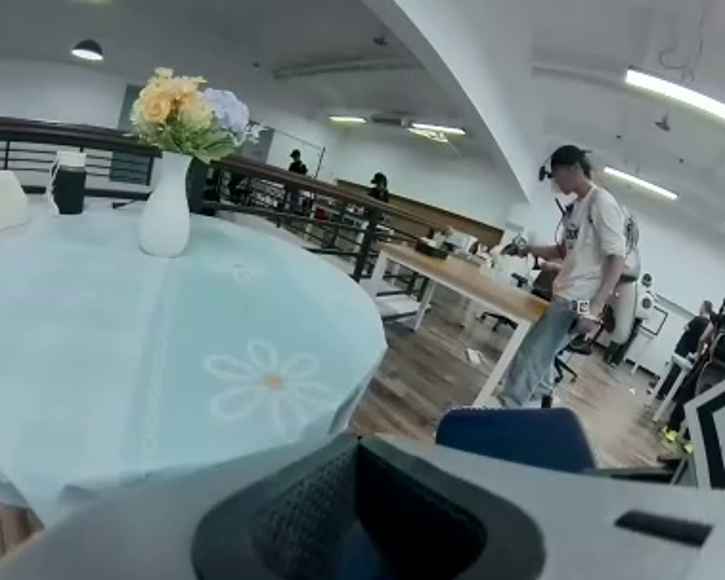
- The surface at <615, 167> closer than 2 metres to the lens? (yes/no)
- no
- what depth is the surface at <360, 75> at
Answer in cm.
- about 452.4 centimetres
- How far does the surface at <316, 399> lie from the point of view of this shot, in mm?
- about 297 millimetres
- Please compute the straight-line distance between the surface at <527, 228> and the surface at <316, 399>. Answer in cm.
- about 623.9 centimetres
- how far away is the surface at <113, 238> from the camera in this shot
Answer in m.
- about 0.489 metres
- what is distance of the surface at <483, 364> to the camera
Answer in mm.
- about 2373 millimetres
